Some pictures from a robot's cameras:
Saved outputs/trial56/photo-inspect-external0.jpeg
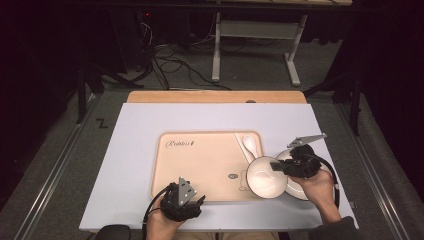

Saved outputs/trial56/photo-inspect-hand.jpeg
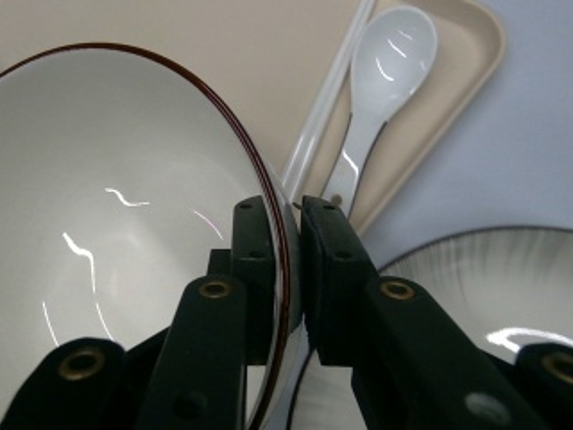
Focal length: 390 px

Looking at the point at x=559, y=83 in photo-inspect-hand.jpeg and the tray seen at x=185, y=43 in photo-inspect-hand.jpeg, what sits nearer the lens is the point at x=559, y=83 in photo-inspect-hand.jpeg.
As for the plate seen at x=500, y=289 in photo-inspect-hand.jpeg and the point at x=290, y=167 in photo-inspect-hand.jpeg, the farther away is the point at x=290, y=167 in photo-inspect-hand.jpeg.
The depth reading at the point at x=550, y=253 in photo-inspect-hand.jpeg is 6.5 inches.
